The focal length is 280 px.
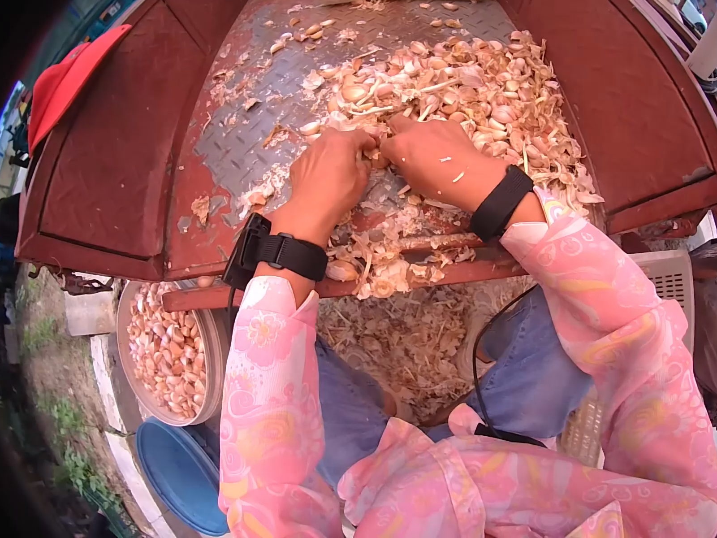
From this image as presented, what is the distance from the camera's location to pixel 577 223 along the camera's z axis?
0.165 m

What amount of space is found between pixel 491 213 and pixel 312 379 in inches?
8.15

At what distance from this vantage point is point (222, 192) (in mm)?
333

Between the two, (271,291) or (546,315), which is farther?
(546,315)

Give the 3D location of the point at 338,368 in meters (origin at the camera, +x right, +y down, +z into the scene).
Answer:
(-0.033, 0.149, 0.398)

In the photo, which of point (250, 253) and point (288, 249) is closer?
point (288, 249)

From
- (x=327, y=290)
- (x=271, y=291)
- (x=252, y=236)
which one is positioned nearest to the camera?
(x=271, y=291)

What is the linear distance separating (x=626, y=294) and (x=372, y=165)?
0.287 metres

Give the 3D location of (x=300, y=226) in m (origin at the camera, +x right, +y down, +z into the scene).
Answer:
(-0.045, -0.033, 0.209)

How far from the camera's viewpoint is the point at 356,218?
30.2 cm

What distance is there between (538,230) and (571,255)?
33 millimetres

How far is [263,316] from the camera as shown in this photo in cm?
19.2

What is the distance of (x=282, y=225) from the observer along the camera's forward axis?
0.705ft

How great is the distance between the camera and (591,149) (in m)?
0.247

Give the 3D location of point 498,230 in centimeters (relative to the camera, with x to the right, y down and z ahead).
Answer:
(10.9, -3.1, 19.7)

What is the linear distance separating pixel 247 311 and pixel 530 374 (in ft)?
1.007

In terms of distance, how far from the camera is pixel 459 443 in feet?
0.829

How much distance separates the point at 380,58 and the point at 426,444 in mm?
573

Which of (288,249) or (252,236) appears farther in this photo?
(252,236)

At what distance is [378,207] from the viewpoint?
0.303 m

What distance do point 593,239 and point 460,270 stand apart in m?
0.158

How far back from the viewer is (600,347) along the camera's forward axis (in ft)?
0.530

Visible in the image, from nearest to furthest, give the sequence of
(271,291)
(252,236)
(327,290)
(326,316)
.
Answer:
(271,291)
(252,236)
(327,290)
(326,316)
